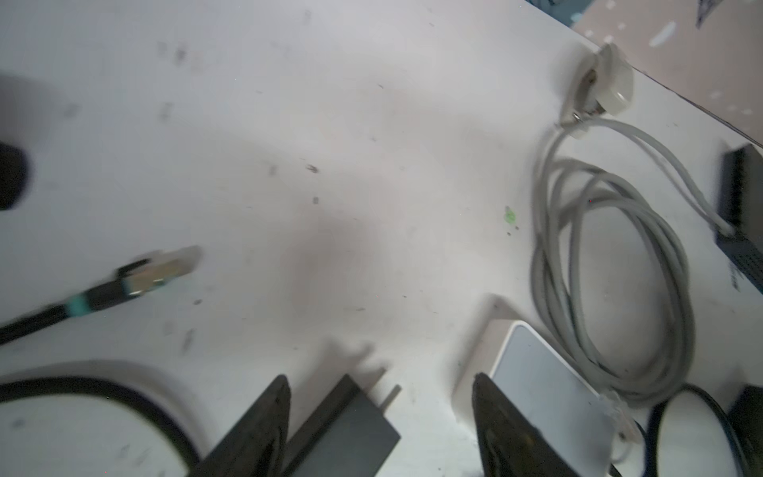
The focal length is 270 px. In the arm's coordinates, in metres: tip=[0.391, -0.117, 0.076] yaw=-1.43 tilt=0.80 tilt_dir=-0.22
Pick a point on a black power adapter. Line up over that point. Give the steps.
Black power adapter: at (351, 429)
Spot straight below the gripper: (338, 359)
Error right in the picture ~ 0.002 m
Error up in the picture ~ -0.024 m
Picture right, in the arm's axes = (cos(yaw), sin(yaw)) = (cos(-1.43), sin(-1.43)) = (0.140, -0.990)
Picture up, in the arm's axes = (-sin(yaw), cos(yaw)) = (0.990, 0.140)
Move = error right * picture right + error up * picture up = 0.002 * (0.140, -0.990) + (-0.024) * (0.990, 0.140) = (-0.023, -0.005) m
New position = tip + move = (0.391, -0.117) + (-0.023, -0.005) = (0.368, -0.122) m
Length of the move = sqrt((-0.023)**2 + (-0.005)**2) = 0.024 m
Lined up to begin with (within 0.02 m)? 0.024 >= 0.02, so no
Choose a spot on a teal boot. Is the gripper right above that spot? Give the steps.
Teal boot: at (78, 305)
Spot straight below the gripper: (338, 359)
Error right in the picture ~ -0.115 m
Error up in the picture ~ 0.027 m
Picture right, in the arm's axes = (cos(yaw), sin(yaw)) = (cos(-1.43), sin(-1.43)) = (0.140, -0.990)
Picture up, in the arm's axes = (-sin(yaw), cos(yaw)) = (0.990, 0.140)
Move = error right * picture right + error up * picture up = -0.115 * (0.140, -0.990) + 0.027 * (0.990, 0.140) = (0.011, 0.118) m
New position = tip + move = (0.391, -0.117) + (0.011, 0.118) = (0.402, 0.001) m
Length of the move = sqrt(0.011**2 + 0.118**2) = 0.119 m
Lined up (within 0.02 m)? 0.119 >= 0.02, so no
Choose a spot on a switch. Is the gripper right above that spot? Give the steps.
Switch: at (541, 380)
Spot straight below the gripper: (338, 359)
Error right in the picture ~ 0.123 m
Error up in the picture ~ -0.014 m
Picture right, in the arm's axes = (cos(yaw), sin(yaw)) = (cos(-1.43), sin(-1.43)) = (0.140, -0.990)
Picture up, in the arm's axes = (-sin(yaw), cos(yaw)) = (0.990, 0.140)
Move = error right * picture right + error up * picture up = 0.123 * (0.140, -0.990) + (-0.014) * (0.990, 0.140) = (0.003, -0.124) m
New position = tip + move = (0.391, -0.117) + (0.003, -0.124) = (0.394, -0.241) m
Length of the move = sqrt(0.003**2 + (-0.124)**2) = 0.124 m
Lined up (within 0.02 m)? 0.124 >= 0.02, so no
